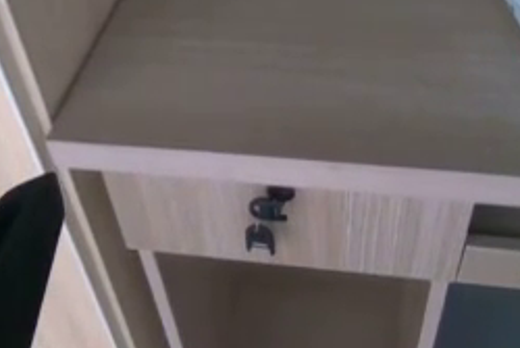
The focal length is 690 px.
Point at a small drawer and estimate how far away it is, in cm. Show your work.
Position in the image: (362, 232)
Edge pixels: (116, 208), (462, 243)
Apparent size = √((462 - 116)² + (243 - 208)²) = 348 px
Actual size ≈ 28.3 cm
Depth = focal length × actual size / apparent size = 690 × 28.3 / 348 = 56.1 cm
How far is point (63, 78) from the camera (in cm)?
53.1
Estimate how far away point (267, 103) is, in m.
0.522
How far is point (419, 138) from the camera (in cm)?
48.8
